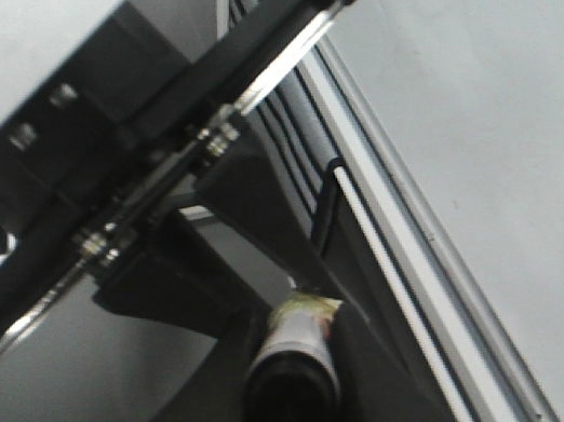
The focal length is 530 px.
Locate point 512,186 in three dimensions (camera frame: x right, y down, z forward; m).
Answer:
(0.121, -0.013, 0.276)

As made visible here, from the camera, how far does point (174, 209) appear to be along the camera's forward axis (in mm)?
164

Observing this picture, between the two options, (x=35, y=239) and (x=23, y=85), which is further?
(x=35, y=239)

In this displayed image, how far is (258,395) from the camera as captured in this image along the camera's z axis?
0.08 meters

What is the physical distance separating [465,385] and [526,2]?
0.788 ft

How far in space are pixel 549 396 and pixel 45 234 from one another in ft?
0.87

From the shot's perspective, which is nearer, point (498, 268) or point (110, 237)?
point (110, 237)

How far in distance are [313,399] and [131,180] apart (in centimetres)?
8.2

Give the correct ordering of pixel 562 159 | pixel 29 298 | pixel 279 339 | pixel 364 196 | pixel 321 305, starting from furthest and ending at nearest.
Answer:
pixel 364 196
pixel 562 159
pixel 29 298
pixel 321 305
pixel 279 339

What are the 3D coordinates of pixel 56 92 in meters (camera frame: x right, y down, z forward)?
(-0.049, -0.026, 0.117)

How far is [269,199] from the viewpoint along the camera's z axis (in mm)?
137

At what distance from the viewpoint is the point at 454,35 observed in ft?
0.98

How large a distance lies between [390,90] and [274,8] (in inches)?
10.24

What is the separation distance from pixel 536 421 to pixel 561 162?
0.15m

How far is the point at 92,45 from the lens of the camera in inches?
4.70

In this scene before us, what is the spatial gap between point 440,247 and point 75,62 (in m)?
0.28

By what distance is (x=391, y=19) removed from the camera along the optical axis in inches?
14.15

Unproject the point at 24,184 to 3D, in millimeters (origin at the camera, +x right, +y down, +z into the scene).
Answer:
(-61, -6, 128)

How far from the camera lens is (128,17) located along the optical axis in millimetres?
123

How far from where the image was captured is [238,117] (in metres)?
0.13

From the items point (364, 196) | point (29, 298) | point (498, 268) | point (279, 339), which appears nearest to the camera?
point (279, 339)

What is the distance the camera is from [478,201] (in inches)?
12.10

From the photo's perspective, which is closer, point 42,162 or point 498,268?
point 42,162
